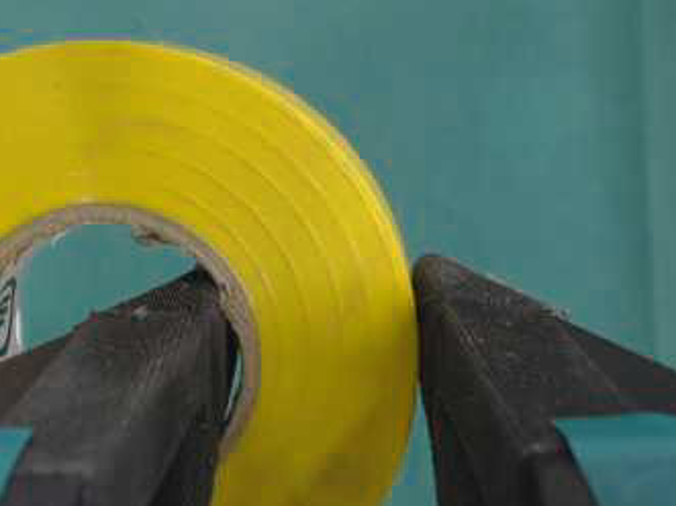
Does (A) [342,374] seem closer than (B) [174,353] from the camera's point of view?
No

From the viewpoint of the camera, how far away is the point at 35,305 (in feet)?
1.113

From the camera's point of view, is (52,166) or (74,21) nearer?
(52,166)

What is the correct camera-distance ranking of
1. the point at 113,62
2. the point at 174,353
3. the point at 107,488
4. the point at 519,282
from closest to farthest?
the point at 107,488 < the point at 174,353 < the point at 113,62 < the point at 519,282

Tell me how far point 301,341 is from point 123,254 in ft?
0.672

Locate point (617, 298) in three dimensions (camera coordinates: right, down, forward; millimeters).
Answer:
(73, 12, 342)

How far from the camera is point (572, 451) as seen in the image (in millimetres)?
91

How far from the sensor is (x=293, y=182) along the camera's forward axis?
14.3 centimetres

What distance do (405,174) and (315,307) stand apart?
0.204 metres

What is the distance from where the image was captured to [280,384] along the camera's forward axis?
0.480ft

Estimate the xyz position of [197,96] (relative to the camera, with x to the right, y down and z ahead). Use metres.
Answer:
(-0.015, -0.017, 0.141)

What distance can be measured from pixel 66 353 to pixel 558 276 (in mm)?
239

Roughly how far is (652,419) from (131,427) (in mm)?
39

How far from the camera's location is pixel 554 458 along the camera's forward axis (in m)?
0.091

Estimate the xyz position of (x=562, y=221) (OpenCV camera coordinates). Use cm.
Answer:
(5.9, -0.8, 34.5)

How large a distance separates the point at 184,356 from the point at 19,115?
38 mm

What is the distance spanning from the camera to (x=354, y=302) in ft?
0.477

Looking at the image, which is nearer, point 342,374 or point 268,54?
point 342,374

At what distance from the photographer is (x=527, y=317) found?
131 millimetres

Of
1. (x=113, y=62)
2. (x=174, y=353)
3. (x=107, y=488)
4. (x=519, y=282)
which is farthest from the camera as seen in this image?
(x=519, y=282)

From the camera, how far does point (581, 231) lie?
0.344 metres

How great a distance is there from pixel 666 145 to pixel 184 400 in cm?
25.4

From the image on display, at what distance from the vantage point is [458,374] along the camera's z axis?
0.397 ft
